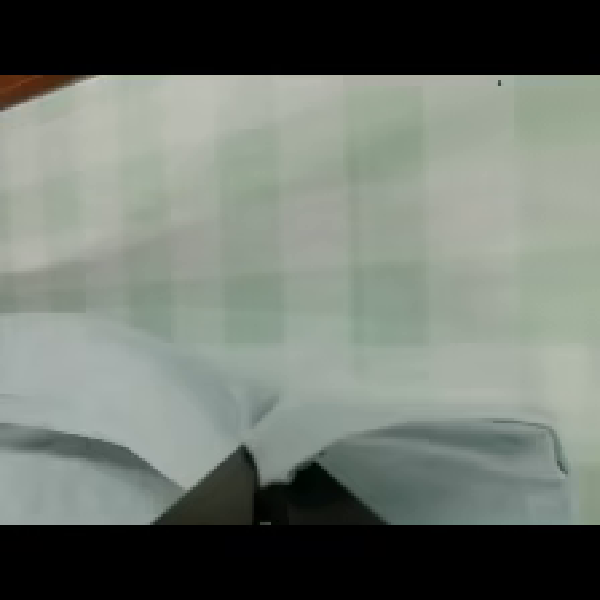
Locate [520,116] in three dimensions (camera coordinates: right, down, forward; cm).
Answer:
(10.8, -9.1, 25.7)

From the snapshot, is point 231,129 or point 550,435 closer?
point 550,435

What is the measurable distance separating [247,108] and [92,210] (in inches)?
5.27

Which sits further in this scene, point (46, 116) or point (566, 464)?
point (46, 116)

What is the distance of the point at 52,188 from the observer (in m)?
0.433

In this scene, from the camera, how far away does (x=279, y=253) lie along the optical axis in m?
0.325

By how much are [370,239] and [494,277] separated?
0.061 meters

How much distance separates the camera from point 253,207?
0.336 m

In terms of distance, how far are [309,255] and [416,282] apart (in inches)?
2.34

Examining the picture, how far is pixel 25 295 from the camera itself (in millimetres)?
458

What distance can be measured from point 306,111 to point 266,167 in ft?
0.116

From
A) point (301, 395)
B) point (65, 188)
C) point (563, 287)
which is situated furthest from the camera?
point (65, 188)

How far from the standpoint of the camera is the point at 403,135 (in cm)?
28.6

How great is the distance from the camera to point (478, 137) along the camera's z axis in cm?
26.7

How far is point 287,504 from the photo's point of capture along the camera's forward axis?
155mm

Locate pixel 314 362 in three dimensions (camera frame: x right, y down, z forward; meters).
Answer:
(0.028, 0.015, 0.320)

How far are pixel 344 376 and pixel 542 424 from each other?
0.307 ft

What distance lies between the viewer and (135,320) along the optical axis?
39.4cm

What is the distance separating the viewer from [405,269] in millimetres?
285

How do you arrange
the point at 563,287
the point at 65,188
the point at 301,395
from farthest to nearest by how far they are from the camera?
the point at 65,188
the point at 301,395
the point at 563,287

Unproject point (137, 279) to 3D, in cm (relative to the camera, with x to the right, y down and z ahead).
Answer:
(-7.7, -3.4, 38.5)

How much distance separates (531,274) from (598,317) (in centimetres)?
3.0

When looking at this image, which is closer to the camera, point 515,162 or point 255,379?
point 515,162
